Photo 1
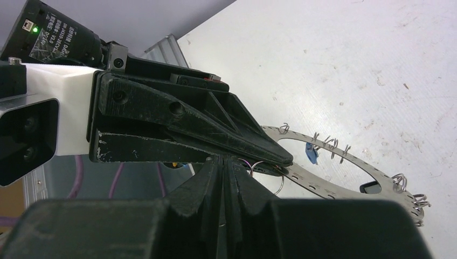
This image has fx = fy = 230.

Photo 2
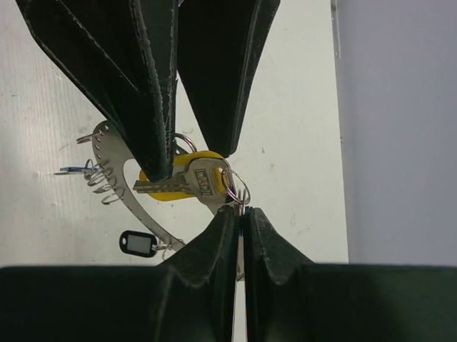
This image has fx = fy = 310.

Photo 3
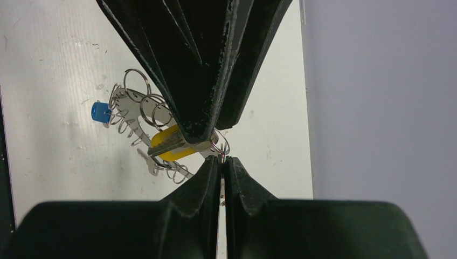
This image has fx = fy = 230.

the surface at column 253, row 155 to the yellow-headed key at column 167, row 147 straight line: 0.433 m
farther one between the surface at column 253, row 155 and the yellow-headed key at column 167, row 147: The surface at column 253, row 155
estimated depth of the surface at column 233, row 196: 0.089 m
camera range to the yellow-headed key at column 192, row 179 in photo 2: 0.146 m
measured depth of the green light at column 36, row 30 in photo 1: 0.163 m
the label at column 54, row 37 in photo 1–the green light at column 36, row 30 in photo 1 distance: 0.011 m
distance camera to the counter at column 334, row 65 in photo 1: 0.464 m
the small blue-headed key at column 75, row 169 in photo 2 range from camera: 0.363 m
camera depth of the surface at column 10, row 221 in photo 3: 0.277 m
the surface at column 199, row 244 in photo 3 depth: 0.066 m
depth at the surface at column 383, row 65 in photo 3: 0.611 m
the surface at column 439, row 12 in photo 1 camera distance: 0.424 m
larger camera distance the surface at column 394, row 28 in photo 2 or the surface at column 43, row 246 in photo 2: The surface at column 394, row 28 in photo 2
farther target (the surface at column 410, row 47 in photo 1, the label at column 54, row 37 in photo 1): The surface at column 410, row 47 in photo 1
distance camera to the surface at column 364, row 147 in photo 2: 0.758 m
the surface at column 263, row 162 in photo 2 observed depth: 0.579 m
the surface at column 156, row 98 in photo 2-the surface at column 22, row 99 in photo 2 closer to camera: The surface at column 156, row 98 in photo 2
